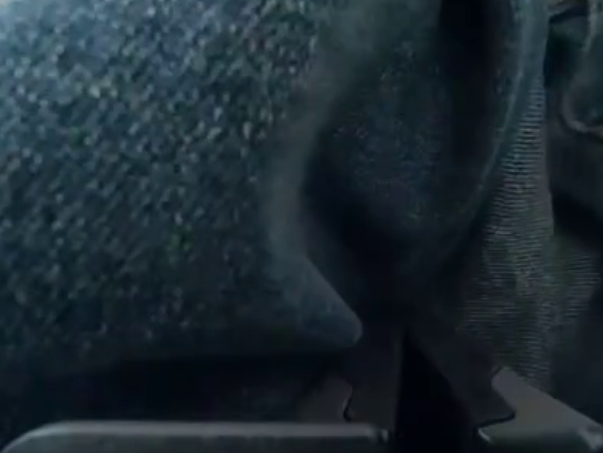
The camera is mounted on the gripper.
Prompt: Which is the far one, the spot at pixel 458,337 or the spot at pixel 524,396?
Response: The spot at pixel 458,337.

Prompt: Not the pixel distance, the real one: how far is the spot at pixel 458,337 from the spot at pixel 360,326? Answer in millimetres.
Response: 16 millimetres.

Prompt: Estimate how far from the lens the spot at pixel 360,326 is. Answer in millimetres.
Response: 85 millimetres.

